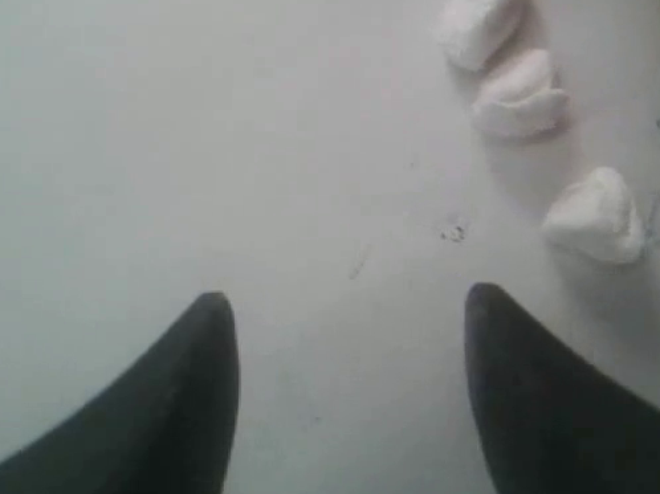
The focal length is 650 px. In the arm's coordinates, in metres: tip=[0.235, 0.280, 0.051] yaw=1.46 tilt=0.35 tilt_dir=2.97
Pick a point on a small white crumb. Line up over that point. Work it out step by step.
Small white crumb: at (481, 15)
Spot straight below the gripper: (336, 300)
Error right in the picture ≈ 0.033 m
Error up in the picture ≈ 0.069 m
Picture right, in the arm's axes = (cos(yaw), sin(yaw)) = (cos(1.46), sin(1.46)) = (0.111, 0.994)
Picture up, in the arm's axes = (-sin(yaw), cos(yaw)) = (-0.994, 0.111)
Move = error right × picture right + error up × picture up = 0.033 × (0.111, 0.994) + 0.069 × (-0.994, 0.111) = (-0.065, 0.040) m
Target = tip + move = (0.235, 0.280) + (-0.065, 0.040) = (0.170, 0.320) m
Length of the move = √((-0.065)² + 0.040²) = 0.076 m
Lined up already (within 0.02 m)? 0.076 ≥ 0.02, so no
